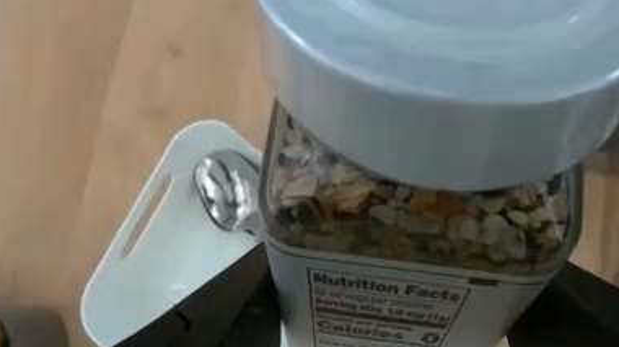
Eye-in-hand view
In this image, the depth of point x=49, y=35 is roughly 406 mm.
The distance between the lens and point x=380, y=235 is 62 mm.
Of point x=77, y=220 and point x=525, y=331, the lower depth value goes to point x=525, y=331.
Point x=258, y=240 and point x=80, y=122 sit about 157 mm from each other.
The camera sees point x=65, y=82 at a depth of 399 mm.
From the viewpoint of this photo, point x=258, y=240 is 372 mm away.
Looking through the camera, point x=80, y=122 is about 393 mm away.
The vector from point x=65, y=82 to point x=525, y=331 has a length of 391 mm.
